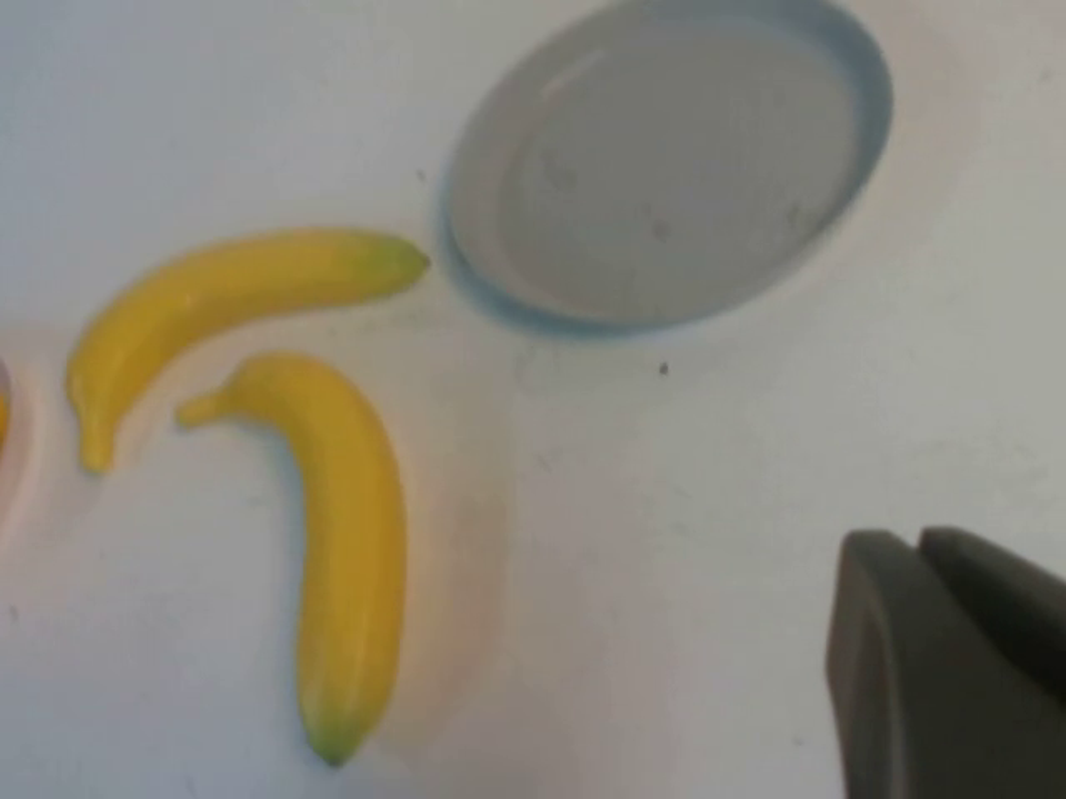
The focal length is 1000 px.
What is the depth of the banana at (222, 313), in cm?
45.0
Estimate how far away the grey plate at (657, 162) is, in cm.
44.7
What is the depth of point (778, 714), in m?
0.32
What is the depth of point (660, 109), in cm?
46.5
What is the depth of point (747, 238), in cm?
41.0
